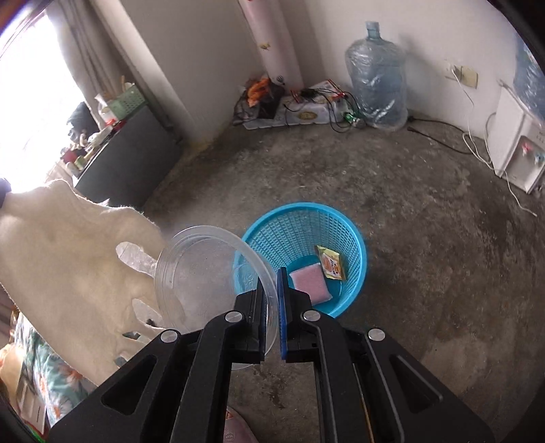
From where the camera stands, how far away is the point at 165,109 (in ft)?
3.192

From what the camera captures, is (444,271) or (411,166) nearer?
(444,271)

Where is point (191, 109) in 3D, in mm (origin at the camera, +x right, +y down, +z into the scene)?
(-421, -611, 931)

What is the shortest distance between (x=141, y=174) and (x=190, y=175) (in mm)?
293

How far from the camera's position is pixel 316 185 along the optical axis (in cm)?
72.2

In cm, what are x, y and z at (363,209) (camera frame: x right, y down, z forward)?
(29.2, -5.0, 62.0)

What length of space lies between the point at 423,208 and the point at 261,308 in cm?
69.0

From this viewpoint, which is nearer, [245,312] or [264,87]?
[245,312]

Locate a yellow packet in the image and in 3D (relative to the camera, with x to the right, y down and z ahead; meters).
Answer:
(332, 264), at (0.149, 0.095, 0.486)

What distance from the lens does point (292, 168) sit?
0.798 m

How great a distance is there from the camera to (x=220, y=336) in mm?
66

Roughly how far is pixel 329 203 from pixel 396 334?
0.451 m

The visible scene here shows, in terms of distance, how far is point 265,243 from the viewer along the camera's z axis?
17.96 inches

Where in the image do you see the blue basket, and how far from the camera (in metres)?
(307, 218), 0.446 metres

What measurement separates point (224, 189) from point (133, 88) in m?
0.759

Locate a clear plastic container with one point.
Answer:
[204,273]

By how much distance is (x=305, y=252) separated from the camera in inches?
21.03

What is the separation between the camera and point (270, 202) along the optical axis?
2.438ft

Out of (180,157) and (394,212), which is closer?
(394,212)

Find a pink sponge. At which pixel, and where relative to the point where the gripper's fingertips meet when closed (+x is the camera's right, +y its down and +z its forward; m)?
[310,283], offset (0.091, 0.099, 0.340)

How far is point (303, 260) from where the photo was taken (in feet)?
1.776
